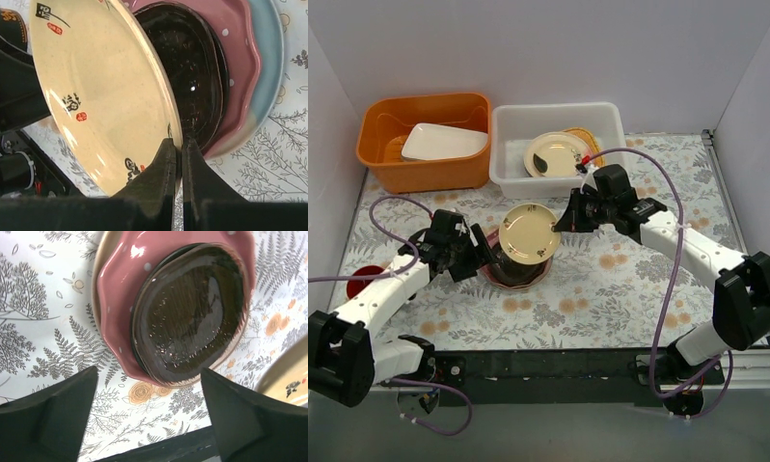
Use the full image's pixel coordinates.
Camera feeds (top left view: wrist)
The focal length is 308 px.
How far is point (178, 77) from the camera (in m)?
0.277
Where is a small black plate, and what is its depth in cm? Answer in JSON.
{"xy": [183, 72], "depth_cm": 27.5}
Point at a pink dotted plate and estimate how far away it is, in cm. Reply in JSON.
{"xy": [238, 17], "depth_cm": 25.7}
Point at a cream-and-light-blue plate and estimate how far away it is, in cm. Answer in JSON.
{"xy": [273, 40], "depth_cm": 25.2}
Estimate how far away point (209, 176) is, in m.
0.096
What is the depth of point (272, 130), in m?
0.273
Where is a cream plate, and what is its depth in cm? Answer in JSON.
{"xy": [97, 72], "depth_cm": 19.7}
